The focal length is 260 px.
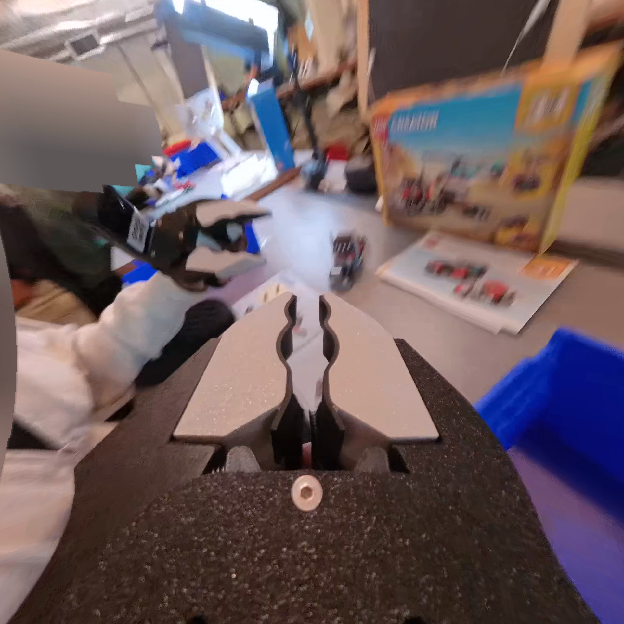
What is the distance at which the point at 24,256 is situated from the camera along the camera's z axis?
94.7 centimetres

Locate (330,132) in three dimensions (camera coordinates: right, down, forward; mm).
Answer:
(303, -2911, 4244)

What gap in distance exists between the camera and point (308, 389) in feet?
1.051

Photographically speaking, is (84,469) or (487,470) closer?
(487,470)

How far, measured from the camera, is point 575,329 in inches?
10.69

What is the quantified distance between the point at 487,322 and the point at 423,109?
0.283 metres

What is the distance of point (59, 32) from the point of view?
4334 mm

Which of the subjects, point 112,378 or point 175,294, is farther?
point 112,378

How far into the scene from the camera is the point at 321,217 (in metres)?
0.643

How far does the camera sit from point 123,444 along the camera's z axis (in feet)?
0.201

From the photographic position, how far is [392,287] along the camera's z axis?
40.0 centimetres

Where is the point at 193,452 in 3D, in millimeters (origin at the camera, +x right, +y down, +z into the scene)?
(-27, 32, 60)

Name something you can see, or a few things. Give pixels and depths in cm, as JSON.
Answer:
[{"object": "booklet", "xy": [473, 280], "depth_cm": 35.6}, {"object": "lego build", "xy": [347, 261], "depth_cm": 42.8}, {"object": "box", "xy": [486, 158], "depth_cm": 31.9}, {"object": "white sleeve", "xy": [111, 337], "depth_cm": 36.5}]

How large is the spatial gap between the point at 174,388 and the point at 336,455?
0.219m

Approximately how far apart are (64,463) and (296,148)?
435.3 cm

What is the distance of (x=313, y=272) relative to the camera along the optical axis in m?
0.493

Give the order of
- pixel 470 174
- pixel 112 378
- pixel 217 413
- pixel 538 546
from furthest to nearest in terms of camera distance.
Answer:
pixel 112 378, pixel 470 174, pixel 217 413, pixel 538 546

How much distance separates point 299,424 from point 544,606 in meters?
0.257
